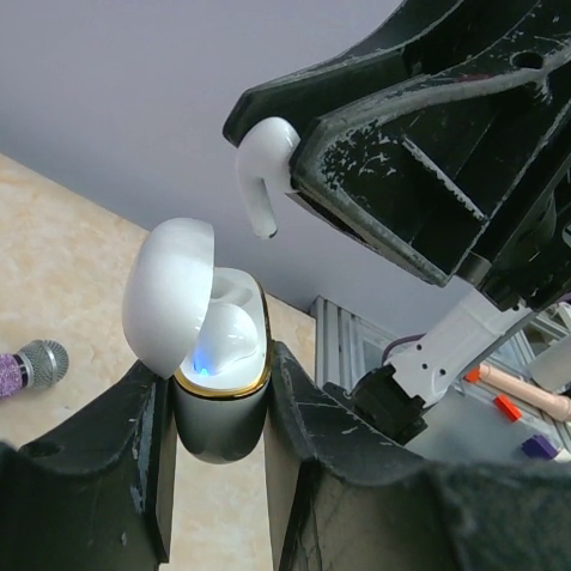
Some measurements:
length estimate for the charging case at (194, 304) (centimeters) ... 5
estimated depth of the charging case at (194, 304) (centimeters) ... 11
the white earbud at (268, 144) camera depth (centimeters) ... 12
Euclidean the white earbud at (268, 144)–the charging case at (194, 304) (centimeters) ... 4
